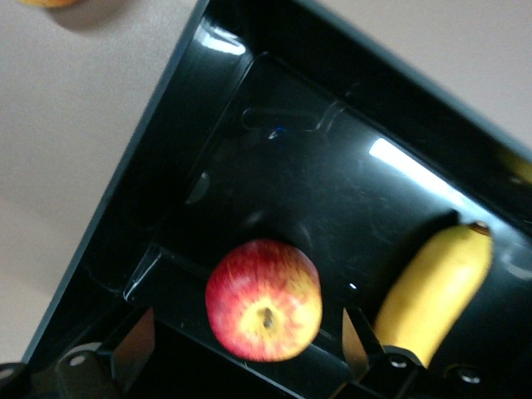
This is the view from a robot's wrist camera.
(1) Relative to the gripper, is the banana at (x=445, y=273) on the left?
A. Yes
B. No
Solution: B
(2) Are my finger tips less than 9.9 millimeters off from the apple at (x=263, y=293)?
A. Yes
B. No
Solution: B
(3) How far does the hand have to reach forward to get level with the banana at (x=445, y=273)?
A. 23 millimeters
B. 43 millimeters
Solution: B
